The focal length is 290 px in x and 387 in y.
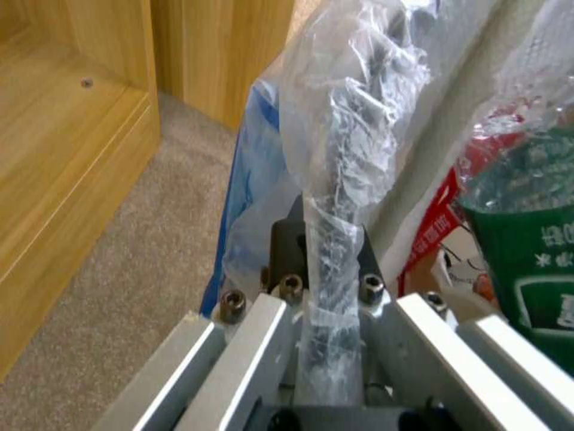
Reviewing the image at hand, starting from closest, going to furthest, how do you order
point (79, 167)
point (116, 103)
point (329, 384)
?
point (329, 384)
point (79, 167)
point (116, 103)

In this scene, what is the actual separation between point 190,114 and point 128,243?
0.222 meters

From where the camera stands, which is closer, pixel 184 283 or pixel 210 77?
pixel 184 283

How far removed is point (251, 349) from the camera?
7.7cm

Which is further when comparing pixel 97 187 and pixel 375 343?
pixel 97 187

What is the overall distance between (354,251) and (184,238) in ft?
1.221

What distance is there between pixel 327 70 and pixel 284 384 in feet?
0.297

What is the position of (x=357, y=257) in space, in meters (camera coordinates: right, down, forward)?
(0.028, 0.011, 0.113)

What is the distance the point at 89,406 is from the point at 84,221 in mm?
161

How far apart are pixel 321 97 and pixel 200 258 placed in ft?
1.156

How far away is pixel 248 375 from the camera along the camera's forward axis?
0.232 feet

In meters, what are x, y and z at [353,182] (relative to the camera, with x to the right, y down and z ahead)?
(0.025, -0.010, 0.108)

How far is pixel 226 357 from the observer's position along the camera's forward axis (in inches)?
2.94

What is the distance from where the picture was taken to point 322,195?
0.354ft

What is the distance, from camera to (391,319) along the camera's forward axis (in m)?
0.091

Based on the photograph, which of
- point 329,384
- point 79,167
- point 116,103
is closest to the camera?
point 329,384

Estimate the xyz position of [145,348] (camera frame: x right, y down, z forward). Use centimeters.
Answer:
(-17.4, 12.1, 35.8)

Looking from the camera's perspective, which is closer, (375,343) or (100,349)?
(375,343)

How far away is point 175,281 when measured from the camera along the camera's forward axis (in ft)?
1.323

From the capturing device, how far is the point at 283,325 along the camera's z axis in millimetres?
89

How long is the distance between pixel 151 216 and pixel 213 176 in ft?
0.368

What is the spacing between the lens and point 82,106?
1.224 ft

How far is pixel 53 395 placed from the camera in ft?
1.028
